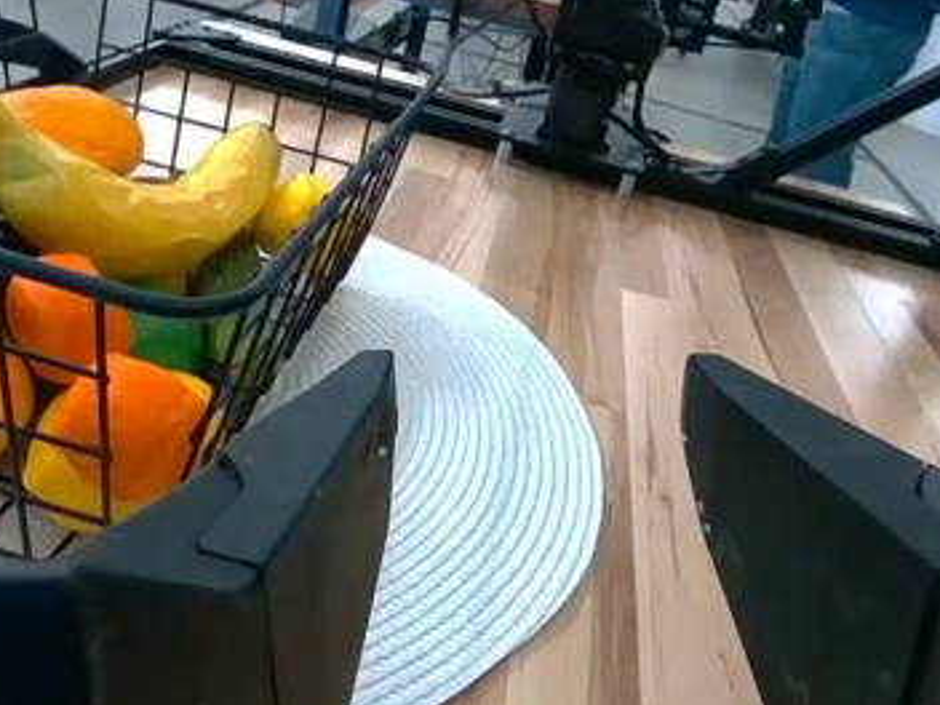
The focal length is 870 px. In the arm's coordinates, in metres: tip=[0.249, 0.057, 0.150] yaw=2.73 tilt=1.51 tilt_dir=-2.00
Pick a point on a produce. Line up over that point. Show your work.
Produce: pixel (110, 182)
Where the gripper would land: below the image
Gap right in the image ≈ -0.136 m
Gap up in the image ≈ 0.220 m
Image right, in the arm's axes = (cos(yaw), sin(yaw)) = (cos(2.73), sin(2.73)) = (-0.916, 0.400)
Image up, in the arm's axes = (-sin(yaw), cos(yaw)) = (-0.400, -0.916)
Move = gap right × image right + gap up × image up = -0.136 × (-0.916, 0.400) + 0.220 × (-0.400, -0.916) = (0.037, -0.256) m
New position = tip + move = (0.249, 0.057) + (0.037, -0.256) = (0.286, -0.199) m
Distance to move = √(0.037² + (-0.256)²) = 0.259 m
Lined up already (within 0.02 m)? 0.259 ≥ 0.02, so no
